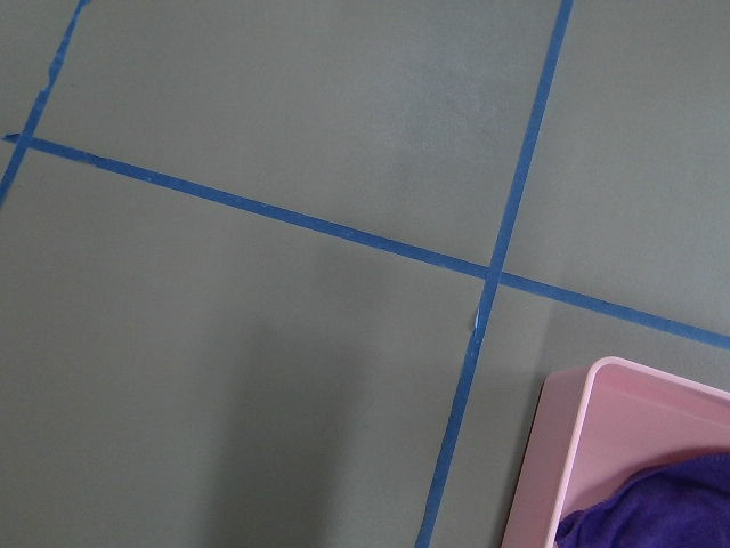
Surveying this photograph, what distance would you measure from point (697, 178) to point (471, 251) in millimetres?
193

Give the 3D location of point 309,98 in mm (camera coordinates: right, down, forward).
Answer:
(-47, -144, 439)

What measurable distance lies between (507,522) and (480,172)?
266mm

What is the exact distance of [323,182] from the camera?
0.43 m

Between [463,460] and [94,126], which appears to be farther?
[94,126]

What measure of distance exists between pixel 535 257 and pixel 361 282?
139 millimetres

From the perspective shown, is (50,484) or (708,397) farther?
(50,484)

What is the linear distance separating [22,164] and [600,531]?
0.52m

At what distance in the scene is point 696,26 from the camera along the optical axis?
44.5cm

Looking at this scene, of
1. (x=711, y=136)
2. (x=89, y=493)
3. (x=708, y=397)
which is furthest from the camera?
(x=711, y=136)

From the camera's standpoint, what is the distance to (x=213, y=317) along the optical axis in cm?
41.0

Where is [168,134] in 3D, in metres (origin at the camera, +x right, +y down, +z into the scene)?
(-0.164, -0.114, 0.435)

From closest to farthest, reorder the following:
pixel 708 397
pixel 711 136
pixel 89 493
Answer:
pixel 708 397
pixel 89 493
pixel 711 136

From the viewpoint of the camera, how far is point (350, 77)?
0.44 meters

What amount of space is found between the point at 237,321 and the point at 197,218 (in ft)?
0.29

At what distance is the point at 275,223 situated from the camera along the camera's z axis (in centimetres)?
42.2

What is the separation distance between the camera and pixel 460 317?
0.41m

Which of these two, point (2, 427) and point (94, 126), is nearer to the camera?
point (2, 427)

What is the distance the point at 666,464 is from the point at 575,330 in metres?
0.12

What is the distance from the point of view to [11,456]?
15.53 inches

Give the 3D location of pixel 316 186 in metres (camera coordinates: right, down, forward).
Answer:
(-0.040, -0.069, 0.427)

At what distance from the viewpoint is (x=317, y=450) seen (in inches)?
15.47

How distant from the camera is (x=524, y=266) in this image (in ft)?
1.36
